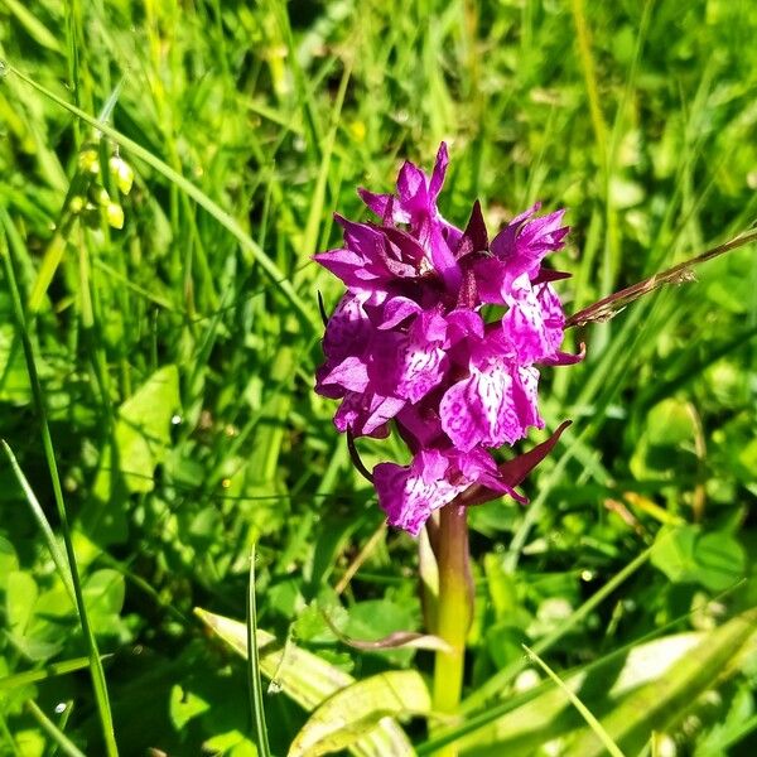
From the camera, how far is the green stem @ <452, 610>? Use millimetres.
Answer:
Approx. 180 mm.
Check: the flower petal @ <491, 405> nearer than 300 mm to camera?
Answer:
Yes.
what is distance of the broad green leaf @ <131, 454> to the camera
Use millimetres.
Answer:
Approx. 200 mm.
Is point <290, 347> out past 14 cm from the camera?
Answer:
Yes.
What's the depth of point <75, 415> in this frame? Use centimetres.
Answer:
Approx. 20.8 cm.
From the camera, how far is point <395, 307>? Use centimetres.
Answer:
Approx. 14.9 cm.
